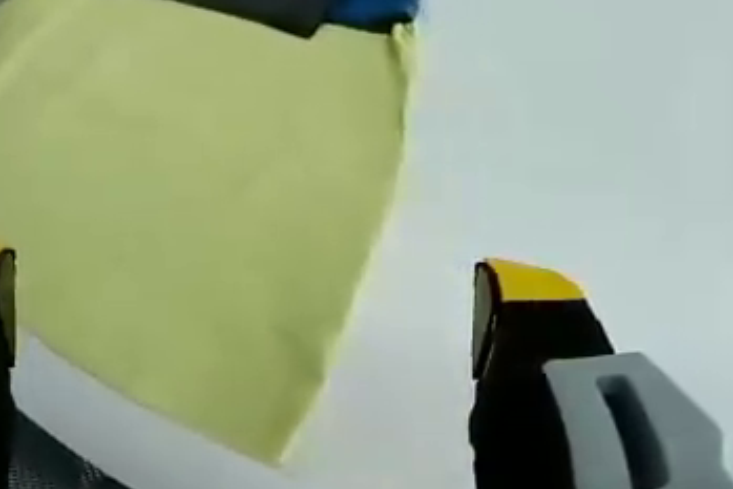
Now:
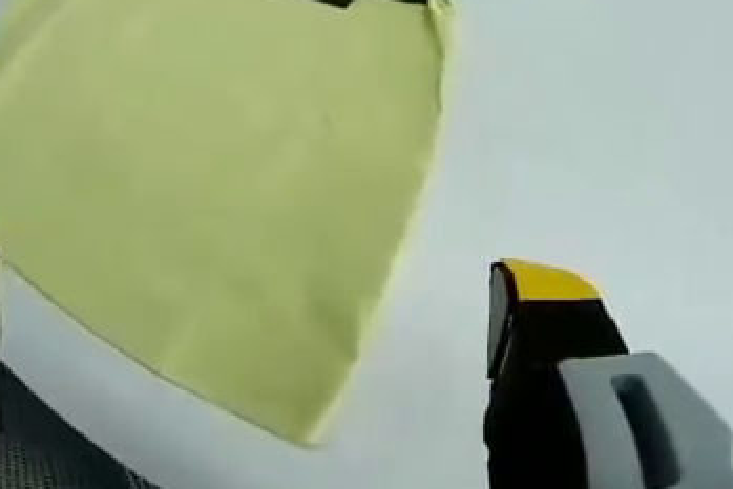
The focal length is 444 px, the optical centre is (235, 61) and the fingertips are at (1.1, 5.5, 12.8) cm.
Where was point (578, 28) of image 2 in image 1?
[535, 45]
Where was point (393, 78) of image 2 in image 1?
[352, 103]
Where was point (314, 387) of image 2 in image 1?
[282, 411]
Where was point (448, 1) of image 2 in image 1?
[411, 30]
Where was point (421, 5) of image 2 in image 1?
[384, 34]
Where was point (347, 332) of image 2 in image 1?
[313, 357]
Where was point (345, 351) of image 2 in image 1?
[312, 375]
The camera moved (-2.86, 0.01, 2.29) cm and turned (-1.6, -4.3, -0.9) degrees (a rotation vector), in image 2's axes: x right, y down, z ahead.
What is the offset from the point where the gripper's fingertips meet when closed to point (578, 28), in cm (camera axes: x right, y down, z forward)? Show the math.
Same point in image 1: (535, 45)
Lens distortion: too large to triangulate
Depth by eye: about 21.4 cm
Right of the camera: about 21.2 cm
Down from the camera: about -2.0 cm
Offset = (right, down, depth) - fingertips = (21.2, -2.0, 21.4) - (1.1, 5.5, 12.8) = (20.1, -7.5, 8.6) cm
Is that point where the fingertips would close? no
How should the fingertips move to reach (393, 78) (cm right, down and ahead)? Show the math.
Same point in image 1: (352, 103)
Lens distortion: too large to triangulate
Depth by eye: about 22.6 cm
Right of the camera: about 8.4 cm
Down from the camera: about 0.9 cm
Offset = (right, down, depth) - fingertips = (8.4, 0.9, 22.6) - (1.1, 5.5, 12.8) = (7.3, -4.6, 9.8) cm
Is that point where the fingertips would close? no
